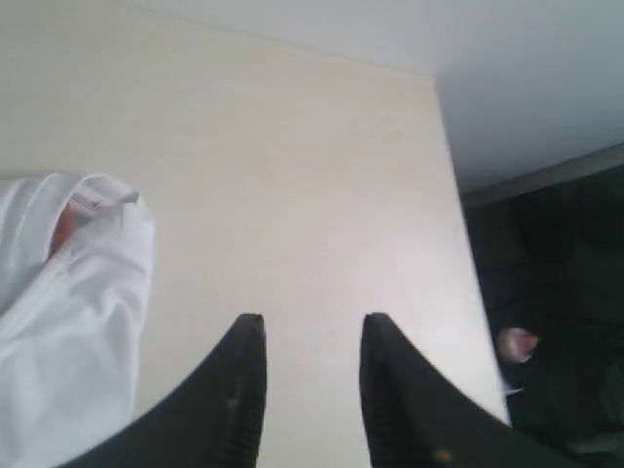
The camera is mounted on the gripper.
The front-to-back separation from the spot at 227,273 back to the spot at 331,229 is 6 cm.
